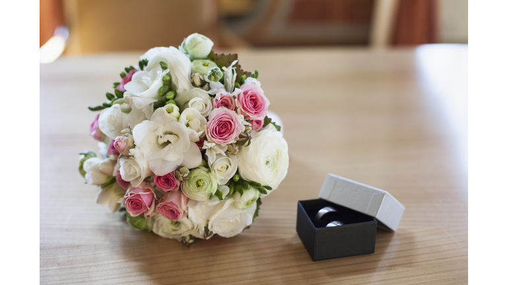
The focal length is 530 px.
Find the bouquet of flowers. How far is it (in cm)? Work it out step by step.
Pixel: (185, 144)
Edges: (177, 237), (195, 33)
Size in pixels = √((195 - 177)² + (237 - 33)²) = 205 px
True size ≈ 18.7 cm
Depth = focal length · true size / size in pixels = 530 · 18.7 / 205 = 48.3 cm
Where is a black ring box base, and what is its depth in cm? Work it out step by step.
Pixel: (335, 235)
Edges: (296, 223), (374, 240)
Size in pixels = √((374 - 296)² + (240 - 223)²) = 80 px
True size ≈ 7.4 cm
Depth = focal length · true size / size in pixels = 530 · 7.4 / 80 = 49.0 cm
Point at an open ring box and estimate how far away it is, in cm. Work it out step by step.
Pixel: (351, 214)
Edges: (298, 235), (399, 202)
Size in pixels = √((399 - 298)² + (235 - 202)²) = 106 px
True size ≈ 9.9 cm
Depth = focal length · true size / size in pixels = 530 · 9.9 / 106 = 49.5 cm
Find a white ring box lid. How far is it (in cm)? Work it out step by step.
Pixel: (363, 200)
Edges: (324, 183), (401, 217)
Size in pixels = √((401 - 324)² + (217 - 183)²) = 84 px
True size ≈ 7.9 cm
Depth = focal length · true size / size in pixels = 530 · 7.9 / 84 = 49.8 cm
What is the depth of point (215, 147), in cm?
46.6
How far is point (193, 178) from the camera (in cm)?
46.8
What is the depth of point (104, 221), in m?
0.55
